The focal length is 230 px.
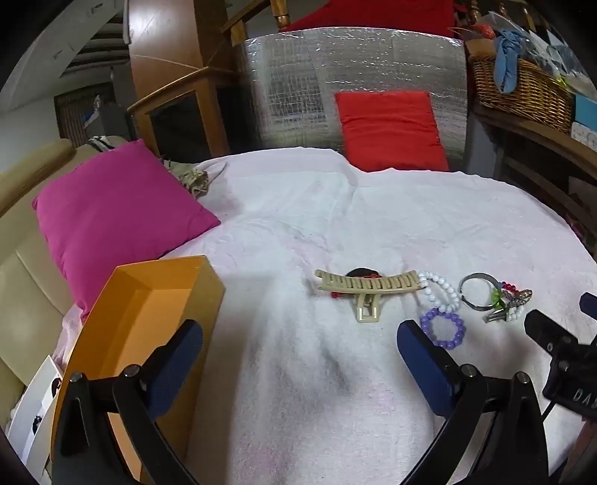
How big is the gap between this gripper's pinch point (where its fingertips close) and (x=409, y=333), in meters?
0.064

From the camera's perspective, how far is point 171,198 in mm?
430

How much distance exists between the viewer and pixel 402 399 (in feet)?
0.520

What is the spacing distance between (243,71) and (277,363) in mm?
1061

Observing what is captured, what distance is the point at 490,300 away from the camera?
209mm

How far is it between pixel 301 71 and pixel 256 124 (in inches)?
12.61

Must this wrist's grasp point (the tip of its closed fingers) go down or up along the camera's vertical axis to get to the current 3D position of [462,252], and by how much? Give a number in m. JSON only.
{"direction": "up", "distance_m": 0.039}

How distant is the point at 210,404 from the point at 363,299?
0.658 feet

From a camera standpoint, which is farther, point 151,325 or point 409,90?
point 409,90

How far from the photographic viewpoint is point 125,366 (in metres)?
0.212

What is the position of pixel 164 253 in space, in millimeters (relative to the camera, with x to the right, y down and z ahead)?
(-274, -5, 414)

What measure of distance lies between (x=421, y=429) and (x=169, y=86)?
1094mm

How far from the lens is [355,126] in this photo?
733 mm

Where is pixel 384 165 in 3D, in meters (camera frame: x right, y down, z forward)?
(0.290, -0.300, 0.683)

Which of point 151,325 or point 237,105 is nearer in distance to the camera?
point 151,325

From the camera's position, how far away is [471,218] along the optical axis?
1.145 feet

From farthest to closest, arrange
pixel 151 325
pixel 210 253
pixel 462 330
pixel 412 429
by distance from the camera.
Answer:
1. pixel 210 253
2. pixel 151 325
3. pixel 462 330
4. pixel 412 429

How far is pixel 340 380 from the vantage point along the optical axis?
0.611ft

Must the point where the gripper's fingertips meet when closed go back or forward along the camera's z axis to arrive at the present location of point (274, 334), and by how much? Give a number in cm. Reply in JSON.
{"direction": "forward", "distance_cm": 10.6}

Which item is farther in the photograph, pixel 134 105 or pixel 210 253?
pixel 134 105

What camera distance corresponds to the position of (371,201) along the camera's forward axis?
45.9 centimetres

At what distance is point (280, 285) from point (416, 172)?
0.546 m

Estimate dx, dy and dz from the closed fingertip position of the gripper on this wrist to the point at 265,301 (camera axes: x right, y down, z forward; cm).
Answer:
(-4.0, 2.2, 14.5)

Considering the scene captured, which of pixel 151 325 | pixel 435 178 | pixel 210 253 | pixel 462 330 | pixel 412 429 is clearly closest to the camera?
pixel 412 429

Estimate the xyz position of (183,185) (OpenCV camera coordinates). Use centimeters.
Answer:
(-29.1, -17.9, 50.9)

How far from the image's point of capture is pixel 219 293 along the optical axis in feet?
0.922

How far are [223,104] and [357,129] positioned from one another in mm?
529
